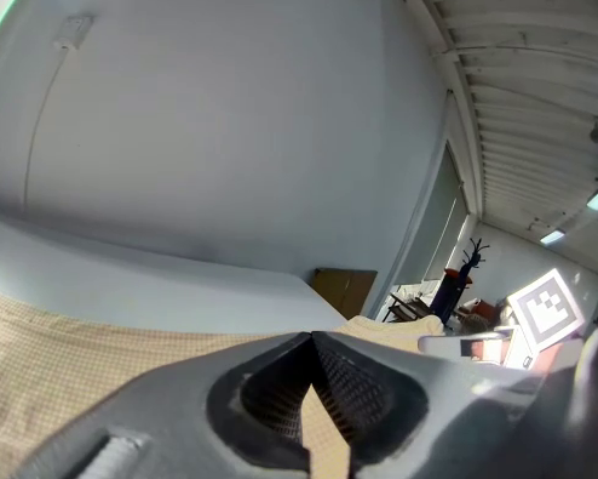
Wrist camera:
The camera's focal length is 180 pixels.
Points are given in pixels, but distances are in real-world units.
So how far is the spot at (395, 238) from the spot at (470, 347)?
1159 millimeters
Give the depth of the spot at (395, 238) relative to the camera.
1170 millimeters
Give me the range from the camera to the spot at (321, 170).
671 millimeters
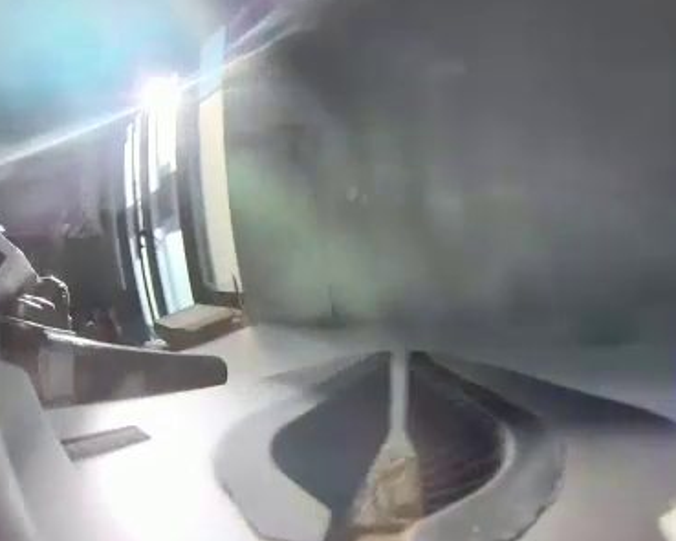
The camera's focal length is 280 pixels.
So how far is the spot at (519, 164) from the spot at (440, 332)?
402 millimeters
Give the depth of the spot at (178, 125) relative to the camera.
1656 millimeters
Give me the range from the camera to the spot at (184, 180).
1722 millimeters
